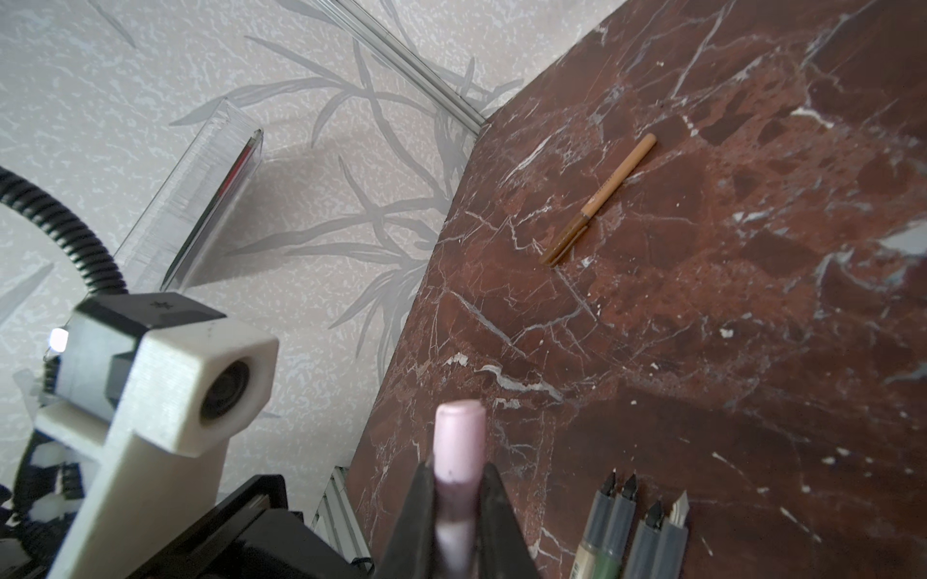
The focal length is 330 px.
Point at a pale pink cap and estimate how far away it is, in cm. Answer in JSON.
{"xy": [458, 417], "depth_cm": 8.0}
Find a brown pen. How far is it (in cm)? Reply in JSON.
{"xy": [574, 230], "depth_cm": 31.2}
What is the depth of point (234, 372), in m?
0.10
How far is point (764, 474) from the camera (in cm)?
15.1
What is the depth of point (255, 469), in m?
0.54
